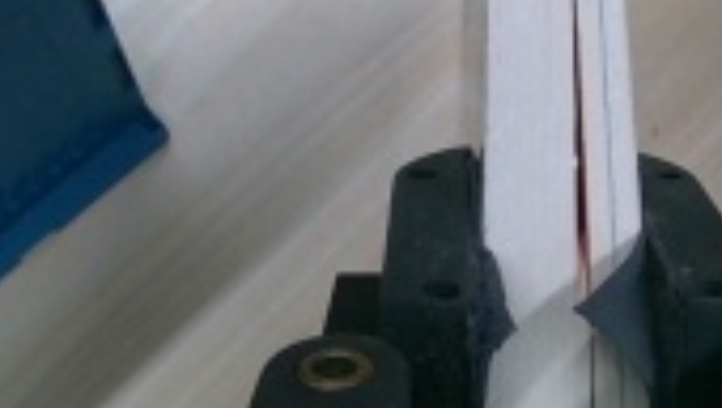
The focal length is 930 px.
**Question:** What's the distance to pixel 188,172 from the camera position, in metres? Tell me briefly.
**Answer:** In this image, the depth of pixel 188,172 is roughly 0.248 metres.

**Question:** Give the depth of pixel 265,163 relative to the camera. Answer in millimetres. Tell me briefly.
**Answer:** The depth of pixel 265,163 is 250 millimetres.

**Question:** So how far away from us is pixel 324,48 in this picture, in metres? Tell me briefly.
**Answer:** Pixel 324,48 lies at roughly 0.259 metres from the camera.

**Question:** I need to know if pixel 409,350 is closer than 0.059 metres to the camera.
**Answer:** no

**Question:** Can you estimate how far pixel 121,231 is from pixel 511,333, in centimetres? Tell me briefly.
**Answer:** The Euclidean distance from pixel 511,333 to pixel 121,231 measures 17.4 centimetres.

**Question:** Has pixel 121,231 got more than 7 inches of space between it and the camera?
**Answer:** yes

